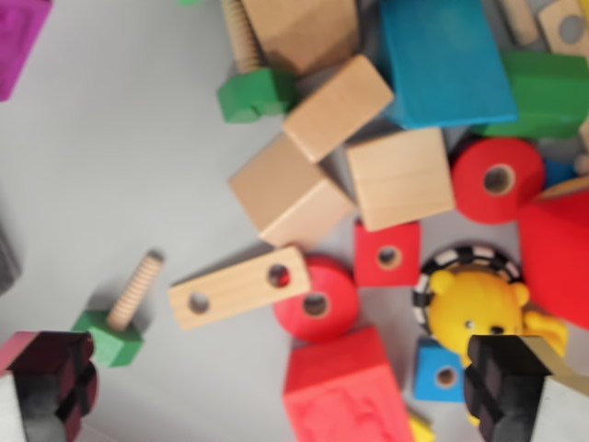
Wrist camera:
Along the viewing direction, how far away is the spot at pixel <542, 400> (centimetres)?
Roughly 10 centimetres.
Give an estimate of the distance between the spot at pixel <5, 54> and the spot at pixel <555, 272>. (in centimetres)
Roughly 28 centimetres.
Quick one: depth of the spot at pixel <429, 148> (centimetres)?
Roughly 22 centimetres.
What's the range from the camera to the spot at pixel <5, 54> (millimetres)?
Roughly 211 millimetres.
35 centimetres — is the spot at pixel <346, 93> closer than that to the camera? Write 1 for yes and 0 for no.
1
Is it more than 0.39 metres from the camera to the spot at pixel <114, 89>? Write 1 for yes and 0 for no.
0
